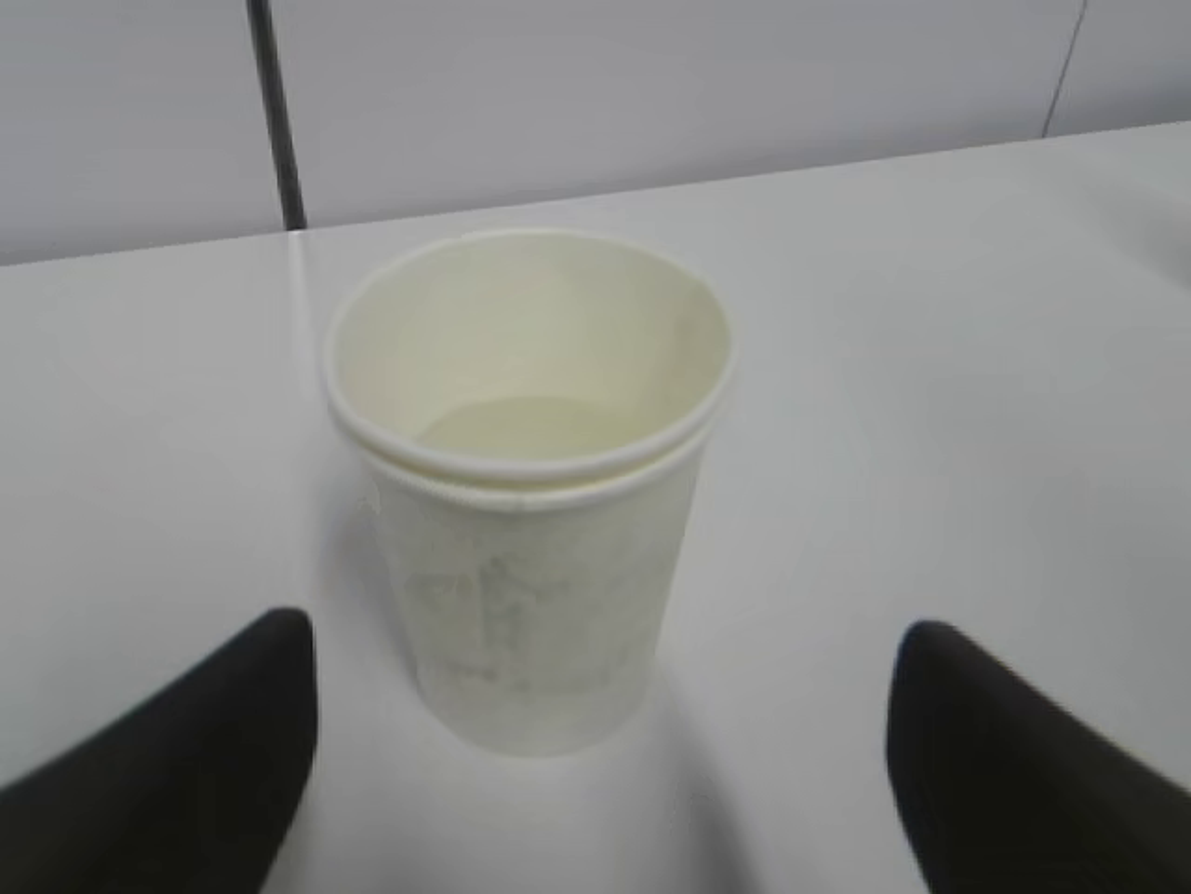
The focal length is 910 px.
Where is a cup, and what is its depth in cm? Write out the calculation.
Location: (527, 380)
Edges: (433, 710), (563, 232)
Apparent size = √((563 - 433)² + (710 - 232)²) = 495 px
True size ≈ 9.8 cm
Distance = focal length · true size / apparent size = 910 · 9.8 / 495 = 18.0 cm
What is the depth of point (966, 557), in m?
0.229
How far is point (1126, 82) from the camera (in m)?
0.490
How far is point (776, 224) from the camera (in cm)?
38.3
